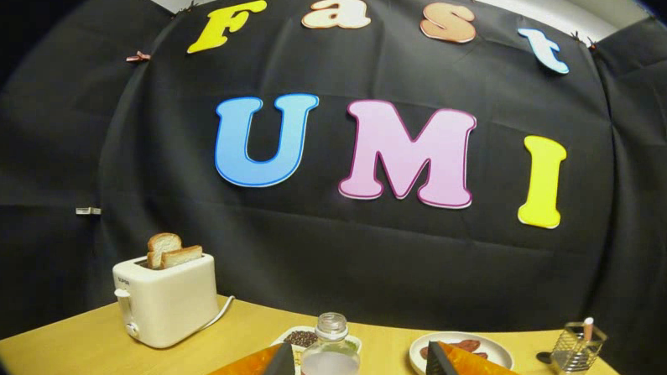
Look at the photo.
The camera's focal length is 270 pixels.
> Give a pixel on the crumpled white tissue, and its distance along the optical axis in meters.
Not in view.
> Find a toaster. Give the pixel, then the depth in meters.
column 166, row 299, 0.370 metres
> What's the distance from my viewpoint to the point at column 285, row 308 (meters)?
Around 0.692 metres.
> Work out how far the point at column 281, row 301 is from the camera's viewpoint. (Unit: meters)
Around 0.697 metres.
